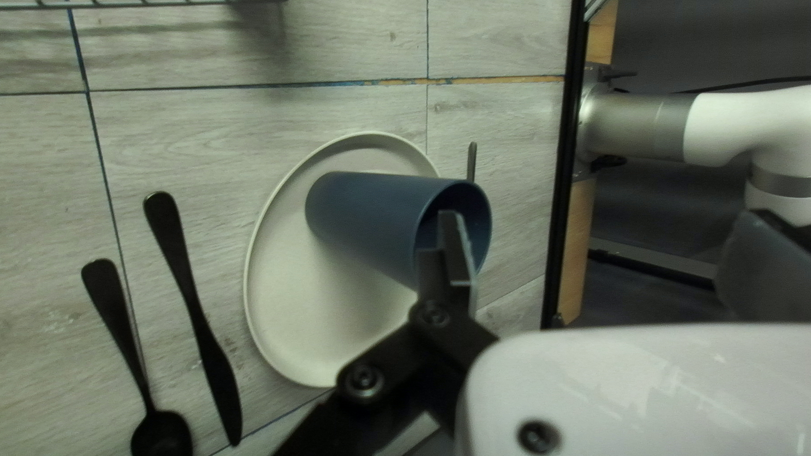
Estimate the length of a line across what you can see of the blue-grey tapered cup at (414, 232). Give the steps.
Real size ≈ 15.7 cm
Opposite edges: (308, 224), (490, 238)
Size in the image = √((490 - 308)² + (238 - 224)²) = 183 px
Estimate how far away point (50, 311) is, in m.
0.294
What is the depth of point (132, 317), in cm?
33.0
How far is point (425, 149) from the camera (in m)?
0.502
